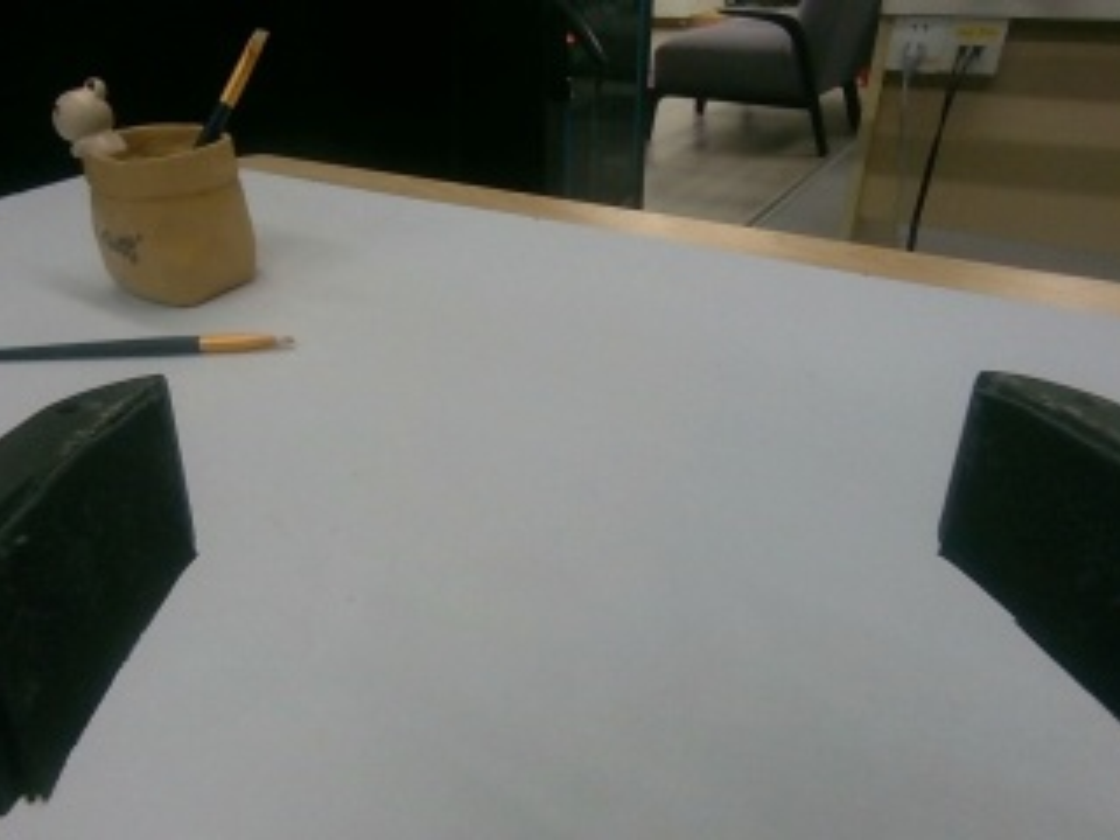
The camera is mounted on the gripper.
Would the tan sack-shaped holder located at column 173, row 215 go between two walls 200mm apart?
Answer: yep
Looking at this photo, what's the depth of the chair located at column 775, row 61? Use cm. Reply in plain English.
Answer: The chair located at column 775, row 61 sits 300.8cm from the camera.
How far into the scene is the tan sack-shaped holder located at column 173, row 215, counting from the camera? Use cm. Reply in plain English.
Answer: Measured from the camera, the tan sack-shaped holder located at column 173, row 215 is 37.2cm away.
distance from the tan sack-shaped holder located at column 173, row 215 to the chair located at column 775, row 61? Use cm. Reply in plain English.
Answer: The Euclidean distance from the tan sack-shaped holder located at column 173, row 215 to the chair located at column 775, row 61 measures 320.0cm.
